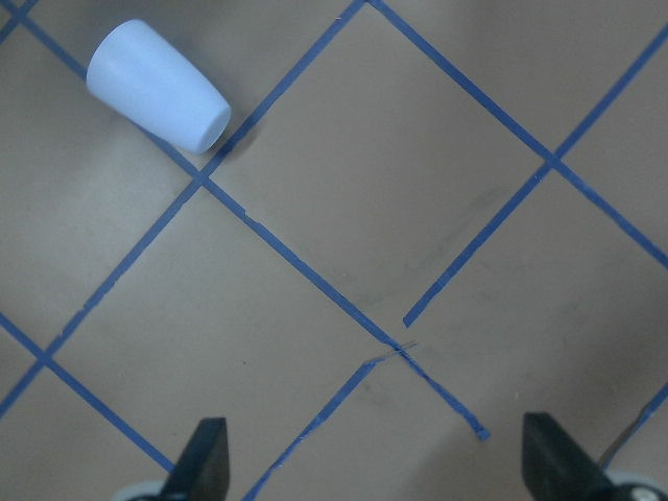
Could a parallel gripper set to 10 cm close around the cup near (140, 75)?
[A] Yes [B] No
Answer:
[A]
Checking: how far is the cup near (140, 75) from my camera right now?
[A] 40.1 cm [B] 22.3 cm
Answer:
[A]
